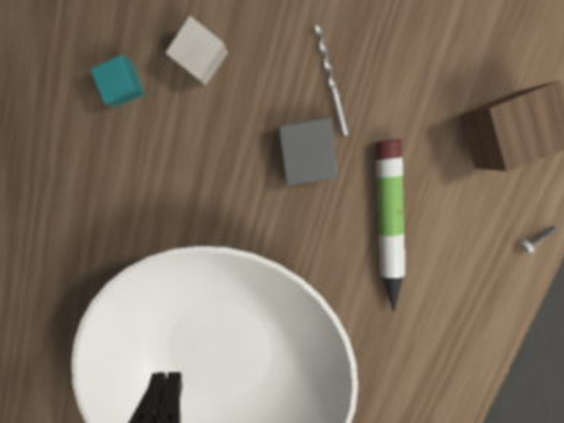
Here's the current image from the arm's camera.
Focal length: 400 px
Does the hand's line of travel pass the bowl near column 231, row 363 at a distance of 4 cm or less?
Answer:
No.
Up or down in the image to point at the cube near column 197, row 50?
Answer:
Up.
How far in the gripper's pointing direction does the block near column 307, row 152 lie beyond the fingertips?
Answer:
About 12.9 cm.
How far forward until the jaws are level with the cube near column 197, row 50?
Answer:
About 13.6 cm.
